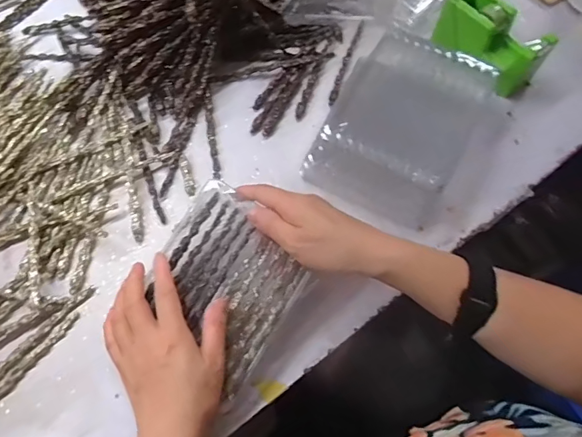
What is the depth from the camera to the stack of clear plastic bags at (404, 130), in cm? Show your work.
Edge pixels: (453, 54), (370, 212)
True span across the line of sight ≈ 20.9 cm
Apparent span = √((453 - 370)² + (212 - 54)²) = 178 px
Focal length ≈ 440 px
Distance from the camera = focal length · true span / apparent span = 440 · 20.9 / 178 = 51.7 cm
